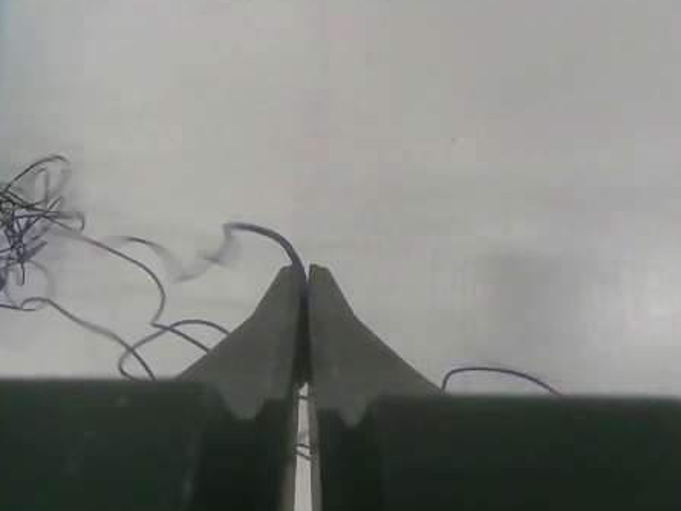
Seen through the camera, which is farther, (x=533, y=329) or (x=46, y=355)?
(x=46, y=355)

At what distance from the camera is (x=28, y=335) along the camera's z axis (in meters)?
0.455

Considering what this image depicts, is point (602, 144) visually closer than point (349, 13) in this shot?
Yes

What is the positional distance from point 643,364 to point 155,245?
12.34 inches

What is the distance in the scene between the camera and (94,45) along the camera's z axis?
45.0 cm

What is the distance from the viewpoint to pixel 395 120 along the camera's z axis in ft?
1.206

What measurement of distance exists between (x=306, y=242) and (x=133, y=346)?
5.96 inches

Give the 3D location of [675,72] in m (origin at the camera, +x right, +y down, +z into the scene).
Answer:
(0.177, -0.097, 0.317)

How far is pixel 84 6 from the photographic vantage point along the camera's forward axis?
45.5 centimetres

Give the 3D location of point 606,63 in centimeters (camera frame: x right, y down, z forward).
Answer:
(14.6, -10.6, 32.7)

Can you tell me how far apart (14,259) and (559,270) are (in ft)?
1.319

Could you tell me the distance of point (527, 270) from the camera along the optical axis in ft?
1.112

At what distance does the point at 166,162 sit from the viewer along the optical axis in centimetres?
42.3

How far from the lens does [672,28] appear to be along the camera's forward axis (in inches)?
12.49

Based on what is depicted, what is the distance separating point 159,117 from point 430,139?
0.201m

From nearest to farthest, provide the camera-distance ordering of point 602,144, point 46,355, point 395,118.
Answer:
1. point 602,144
2. point 395,118
3. point 46,355

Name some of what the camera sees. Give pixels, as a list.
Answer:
- cables [288,245]

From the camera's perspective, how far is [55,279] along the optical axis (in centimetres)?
45.0
